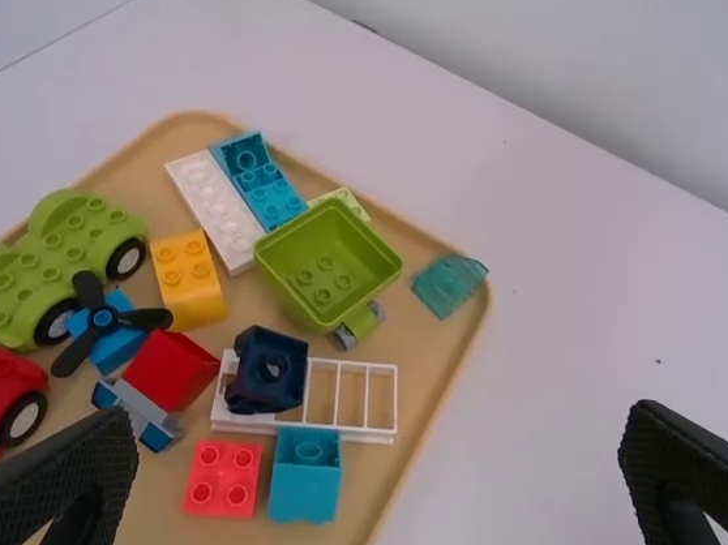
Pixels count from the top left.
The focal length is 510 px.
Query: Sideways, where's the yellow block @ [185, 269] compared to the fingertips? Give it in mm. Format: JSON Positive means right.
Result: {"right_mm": -111}
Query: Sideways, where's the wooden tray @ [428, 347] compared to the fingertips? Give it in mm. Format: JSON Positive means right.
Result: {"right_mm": 31}
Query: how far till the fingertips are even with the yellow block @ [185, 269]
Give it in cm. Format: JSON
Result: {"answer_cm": 18.8}
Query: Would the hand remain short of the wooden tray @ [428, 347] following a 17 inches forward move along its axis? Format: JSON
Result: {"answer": false}
